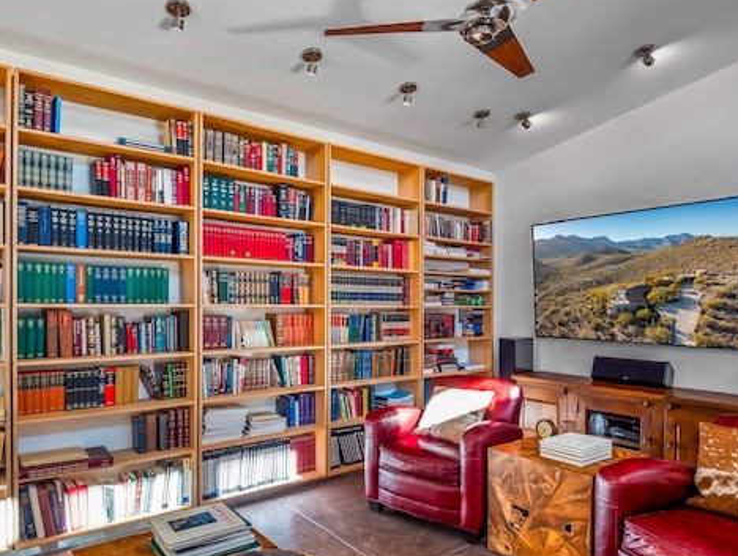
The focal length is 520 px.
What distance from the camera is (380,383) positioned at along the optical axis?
14.0 ft

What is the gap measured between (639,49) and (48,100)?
3558 millimetres

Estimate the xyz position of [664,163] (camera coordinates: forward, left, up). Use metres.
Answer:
(4.16, -2.29, 0.88)

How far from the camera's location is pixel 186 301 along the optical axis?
10.7 ft

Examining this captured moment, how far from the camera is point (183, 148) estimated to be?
3.23 metres

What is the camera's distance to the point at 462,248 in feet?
16.7

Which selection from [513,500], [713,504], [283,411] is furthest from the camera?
[283,411]

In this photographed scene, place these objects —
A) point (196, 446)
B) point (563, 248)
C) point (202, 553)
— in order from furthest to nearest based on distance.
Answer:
point (563, 248), point (196, 446), point (202, 553)

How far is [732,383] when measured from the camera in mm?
3671

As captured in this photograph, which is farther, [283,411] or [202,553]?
[283,411]

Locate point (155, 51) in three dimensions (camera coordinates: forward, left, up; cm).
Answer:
(290, 118, 124)

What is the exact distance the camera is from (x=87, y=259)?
3071mm

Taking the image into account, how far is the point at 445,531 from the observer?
116 inches

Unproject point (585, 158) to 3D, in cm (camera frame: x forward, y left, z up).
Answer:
(466, -189, 103)

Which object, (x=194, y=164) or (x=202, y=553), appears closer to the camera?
(x=202, y=553)

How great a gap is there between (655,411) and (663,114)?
7.52 feet

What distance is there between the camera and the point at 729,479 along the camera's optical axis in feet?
7.02

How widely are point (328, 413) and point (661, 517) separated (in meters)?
2.27

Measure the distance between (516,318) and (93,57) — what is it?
3993 millimetres

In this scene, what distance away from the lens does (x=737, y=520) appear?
207cm

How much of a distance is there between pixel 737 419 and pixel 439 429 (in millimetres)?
1524

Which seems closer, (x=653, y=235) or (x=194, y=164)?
(x=194, y=164)

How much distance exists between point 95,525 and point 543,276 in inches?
154
